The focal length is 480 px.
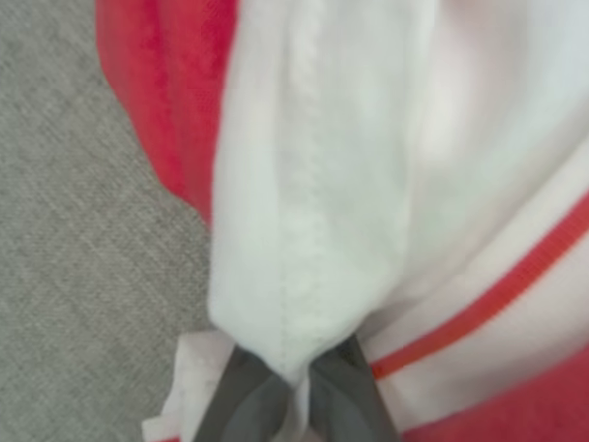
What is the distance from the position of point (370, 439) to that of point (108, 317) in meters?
0.065

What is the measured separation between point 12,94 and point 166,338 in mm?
66

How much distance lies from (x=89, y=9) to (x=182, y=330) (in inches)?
2.83

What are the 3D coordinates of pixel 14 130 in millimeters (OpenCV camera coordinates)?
(-64, -21, 107)

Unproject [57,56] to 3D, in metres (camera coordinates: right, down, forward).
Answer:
(-0.052, -0.036, 0.104)

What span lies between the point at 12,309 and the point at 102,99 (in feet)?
0.176

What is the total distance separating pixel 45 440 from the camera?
10.8 cm

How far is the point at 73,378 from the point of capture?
0.345ft

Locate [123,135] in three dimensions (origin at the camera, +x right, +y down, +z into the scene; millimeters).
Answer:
(-36, -18, 101)

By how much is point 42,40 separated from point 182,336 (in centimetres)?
7.2

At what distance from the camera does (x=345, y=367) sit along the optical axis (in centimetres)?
7.7

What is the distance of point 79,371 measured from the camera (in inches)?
4.13

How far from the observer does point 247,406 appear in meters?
0.071

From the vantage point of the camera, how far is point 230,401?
70 millimetres

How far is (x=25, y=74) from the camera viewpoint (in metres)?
0.106

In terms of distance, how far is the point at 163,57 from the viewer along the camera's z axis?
0.292 ft

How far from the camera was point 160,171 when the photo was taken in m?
0.098
